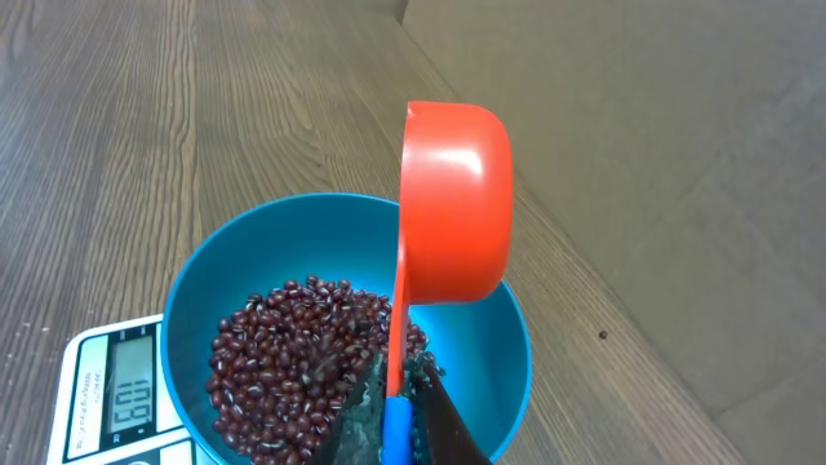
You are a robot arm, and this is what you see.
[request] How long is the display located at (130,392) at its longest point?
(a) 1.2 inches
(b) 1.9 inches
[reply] b
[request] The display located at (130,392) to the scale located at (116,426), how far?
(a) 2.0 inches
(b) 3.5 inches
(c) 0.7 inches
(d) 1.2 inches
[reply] c
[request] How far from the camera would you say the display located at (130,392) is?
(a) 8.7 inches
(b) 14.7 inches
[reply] a
